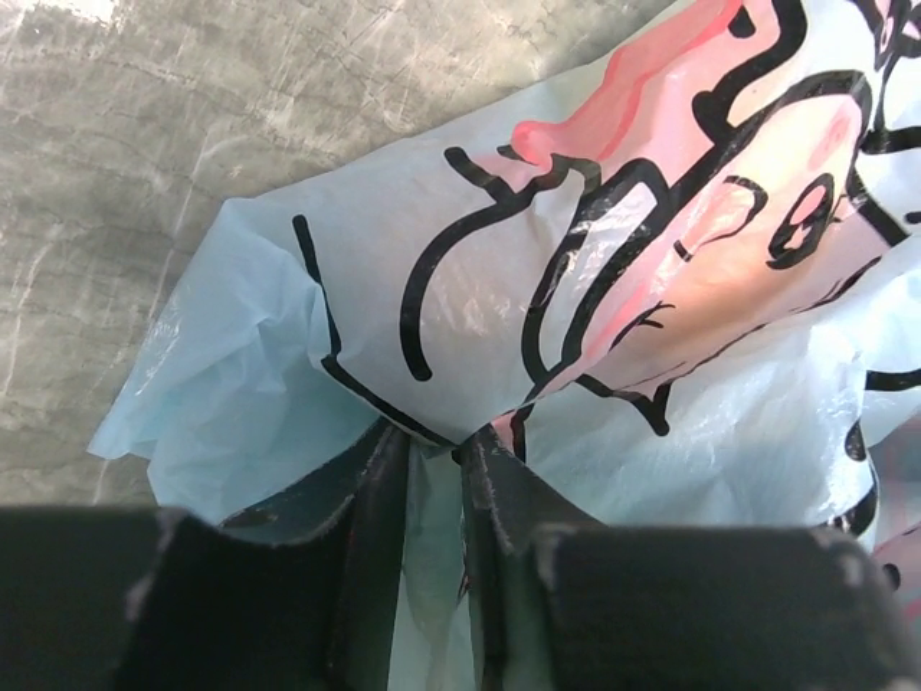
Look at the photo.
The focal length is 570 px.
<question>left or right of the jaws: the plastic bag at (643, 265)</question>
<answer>Right, judging by the image.</answer>
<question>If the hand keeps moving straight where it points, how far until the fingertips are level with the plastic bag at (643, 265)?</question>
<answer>0.029 m ahead.</answer>
